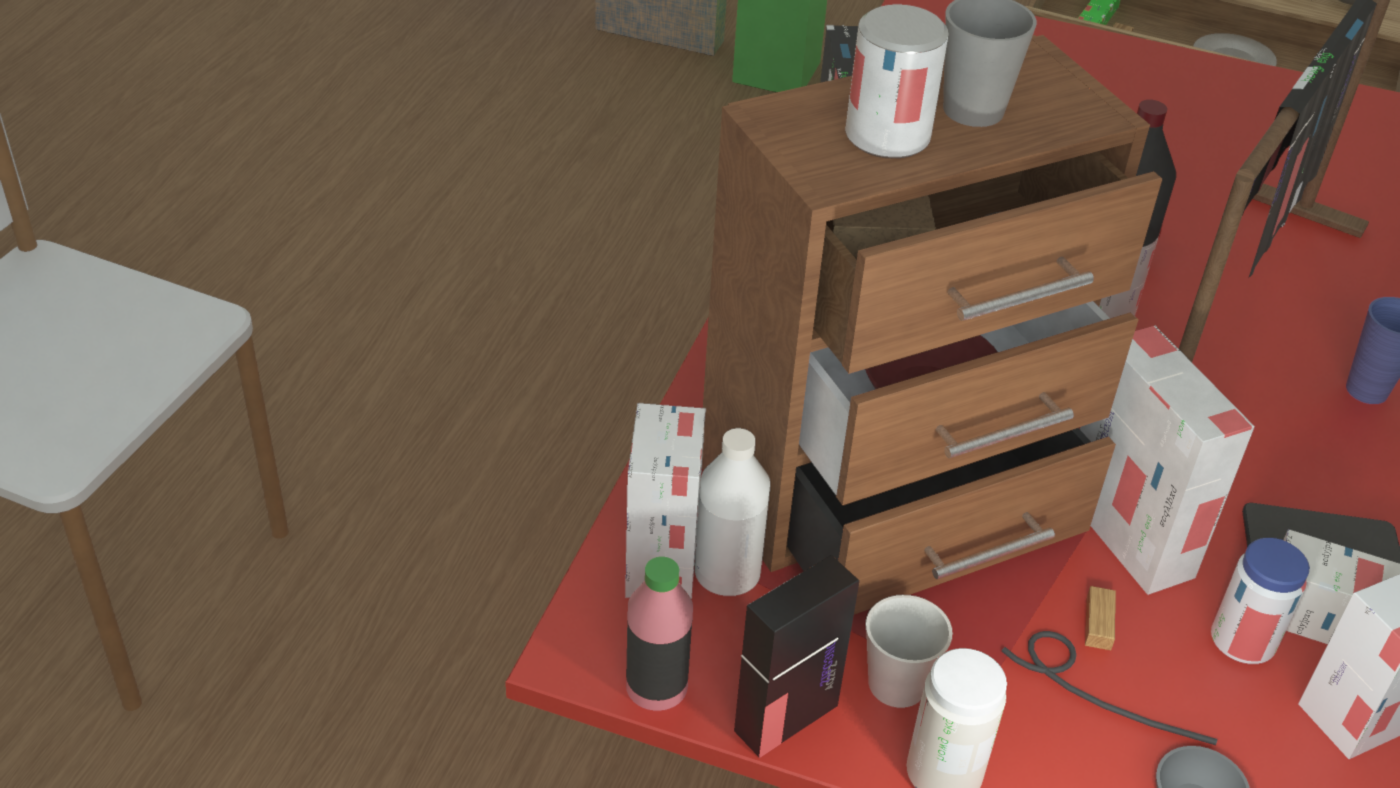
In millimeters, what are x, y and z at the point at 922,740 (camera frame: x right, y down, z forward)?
(193, 300, 1384)

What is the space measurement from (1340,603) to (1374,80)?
6.492 feet

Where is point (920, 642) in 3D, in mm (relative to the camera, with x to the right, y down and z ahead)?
(208, 235, 1508)

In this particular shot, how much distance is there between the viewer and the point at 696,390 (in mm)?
1804

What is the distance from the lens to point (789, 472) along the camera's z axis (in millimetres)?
1517

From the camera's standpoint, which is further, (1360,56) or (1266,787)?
(1360,56)

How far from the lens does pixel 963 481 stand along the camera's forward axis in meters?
1.691

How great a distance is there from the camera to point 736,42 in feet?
11.950

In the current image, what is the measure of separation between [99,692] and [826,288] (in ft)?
4.992

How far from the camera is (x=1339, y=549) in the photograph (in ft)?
5.142

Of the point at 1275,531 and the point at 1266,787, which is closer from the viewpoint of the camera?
the point at 1266,787

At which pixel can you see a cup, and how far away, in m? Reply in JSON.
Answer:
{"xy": [982, 59], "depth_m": 1.355}

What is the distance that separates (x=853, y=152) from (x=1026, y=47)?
0.172 m

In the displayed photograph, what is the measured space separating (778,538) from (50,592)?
145.9 cm

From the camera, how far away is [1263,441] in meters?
1.786

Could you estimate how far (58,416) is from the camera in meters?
2.157

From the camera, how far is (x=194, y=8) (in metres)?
3.852

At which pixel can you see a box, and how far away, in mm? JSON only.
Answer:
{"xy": [664, 490], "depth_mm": 1470}

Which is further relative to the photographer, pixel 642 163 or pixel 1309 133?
pixel 642 163
